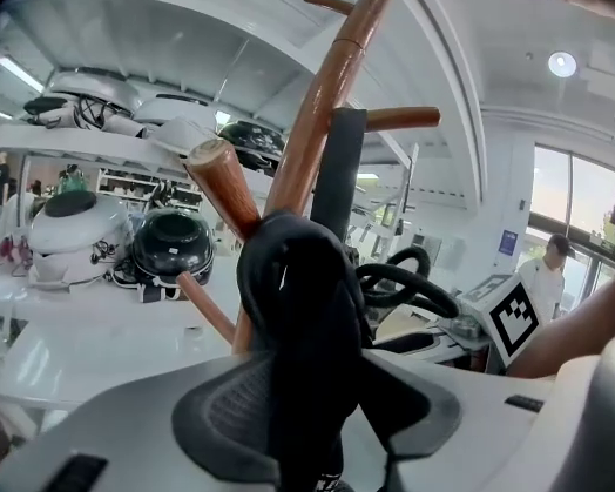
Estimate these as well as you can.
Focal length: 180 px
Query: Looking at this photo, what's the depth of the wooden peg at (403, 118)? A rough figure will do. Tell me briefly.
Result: Maybe 12 cm.
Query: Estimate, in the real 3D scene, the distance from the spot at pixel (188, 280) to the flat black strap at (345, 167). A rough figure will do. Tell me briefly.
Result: Roughly 19 cm in a straight line.
